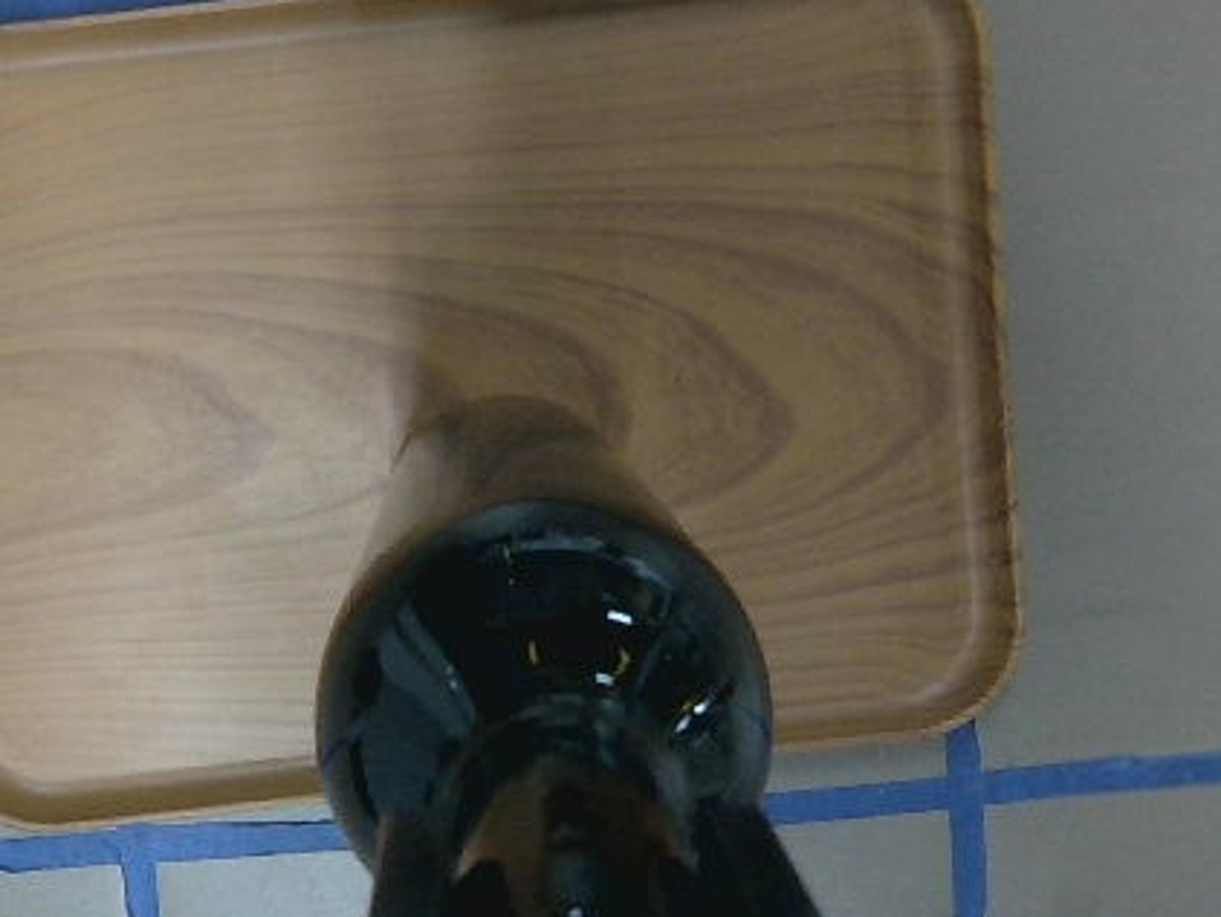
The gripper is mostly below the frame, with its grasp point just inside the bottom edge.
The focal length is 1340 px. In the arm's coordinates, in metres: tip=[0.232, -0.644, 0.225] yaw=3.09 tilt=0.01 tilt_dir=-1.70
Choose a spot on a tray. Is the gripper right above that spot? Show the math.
Tray: at (183, 253)
Going straight down, the gripper lands at: (574, 889)
Gap right in the image: about -0.092 m
Gap up in the image: about 0.081 m
Image right, in the arm's axes = (cos(yaw), sin(yaw)) = (cos(3.09), sin(3.09)) = (-0.999, 0.052)
Image up, in the arm's axes = (-sin(yaw), cos(yaw)) = (-0.052, -0.999)
Move = gap right * image right + gap up * image up = -0.092 * (-0.999, 0.052) + 0.081 * (-0.052, -0.999) = (0.088, -0.086) m
New position = tip + move = (0.232, -0.644) + (0.088, -0.086) = (0.320, -0.730) m
Distance to move = sqrt(0.088^2 + (-0.086)^2) = 0.123 m
Lined up (within 0.02 m)? 0.123 >= 0.02, so no
